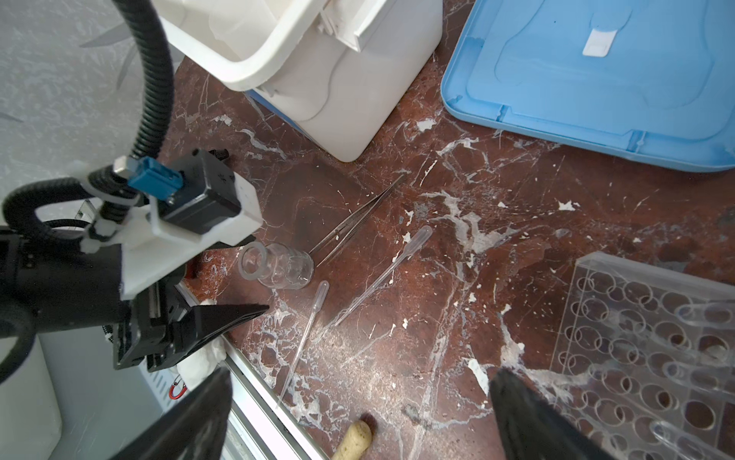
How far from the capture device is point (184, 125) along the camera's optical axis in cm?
48.2

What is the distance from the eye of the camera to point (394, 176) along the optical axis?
0.297 m

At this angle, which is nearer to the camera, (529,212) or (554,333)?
(554,333)

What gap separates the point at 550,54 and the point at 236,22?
337 mm

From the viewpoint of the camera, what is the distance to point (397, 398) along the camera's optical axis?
0.247 m

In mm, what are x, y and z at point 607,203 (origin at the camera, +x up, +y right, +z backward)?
(22, 211, -218)

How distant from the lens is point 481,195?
0.257m

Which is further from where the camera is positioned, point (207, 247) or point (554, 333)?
point (554, 333)

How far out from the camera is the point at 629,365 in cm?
19.1

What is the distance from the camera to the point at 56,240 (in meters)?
0.146

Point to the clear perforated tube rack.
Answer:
(636, 318)

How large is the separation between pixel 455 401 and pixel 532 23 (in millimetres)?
356

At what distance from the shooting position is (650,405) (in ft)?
0.599

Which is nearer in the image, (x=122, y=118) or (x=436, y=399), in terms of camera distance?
(x=436, y=399)

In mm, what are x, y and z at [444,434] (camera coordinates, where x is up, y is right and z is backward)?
(-167, 76, -227)

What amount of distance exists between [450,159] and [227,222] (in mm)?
228

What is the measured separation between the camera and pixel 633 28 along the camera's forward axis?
23.2 cm

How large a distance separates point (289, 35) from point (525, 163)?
22.8 cm
